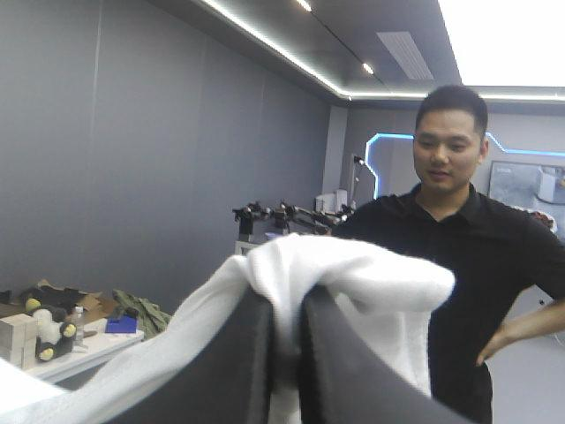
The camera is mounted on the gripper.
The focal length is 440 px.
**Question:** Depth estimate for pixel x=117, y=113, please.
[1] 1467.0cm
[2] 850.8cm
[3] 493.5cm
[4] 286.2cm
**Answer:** [4] 286.2cm

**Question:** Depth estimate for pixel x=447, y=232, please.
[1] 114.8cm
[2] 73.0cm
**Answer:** [1] 114.8cm

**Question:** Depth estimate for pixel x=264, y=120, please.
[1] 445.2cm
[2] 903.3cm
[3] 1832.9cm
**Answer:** [1] 445.2cm

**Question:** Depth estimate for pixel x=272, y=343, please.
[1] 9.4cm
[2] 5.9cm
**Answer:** [1] 9.4cm

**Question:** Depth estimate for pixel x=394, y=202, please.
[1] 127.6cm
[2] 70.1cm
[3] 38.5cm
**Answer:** [1] 127.6cm

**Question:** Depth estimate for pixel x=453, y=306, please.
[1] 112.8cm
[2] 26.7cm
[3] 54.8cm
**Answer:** [1] 112.8cm

